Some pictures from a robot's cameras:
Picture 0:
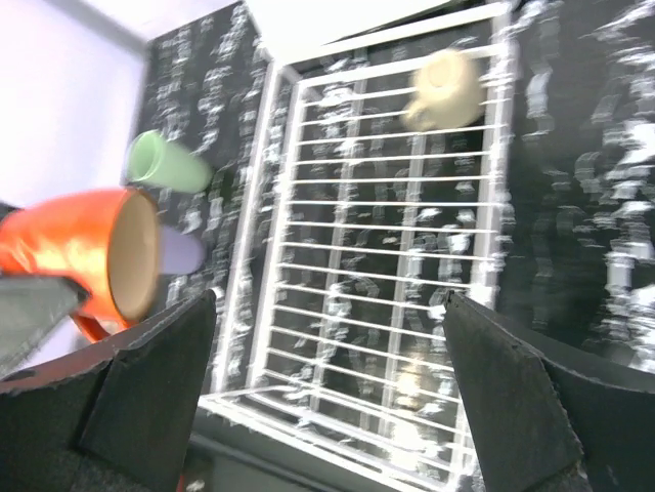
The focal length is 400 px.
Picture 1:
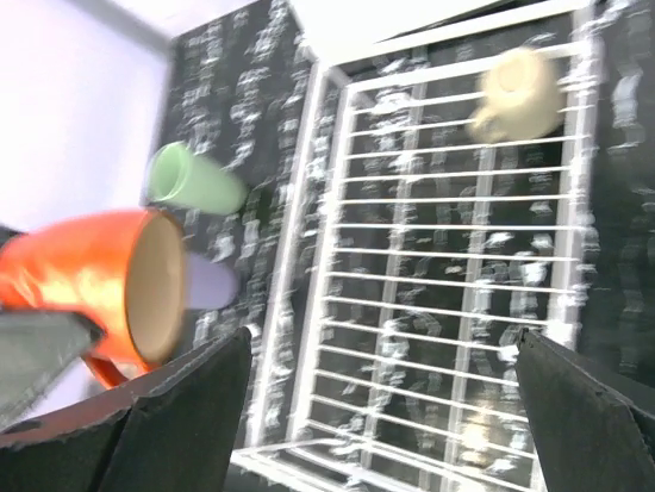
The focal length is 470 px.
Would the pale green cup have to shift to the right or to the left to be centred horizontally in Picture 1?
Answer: right
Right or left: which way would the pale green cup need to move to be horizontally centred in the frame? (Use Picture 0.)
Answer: right
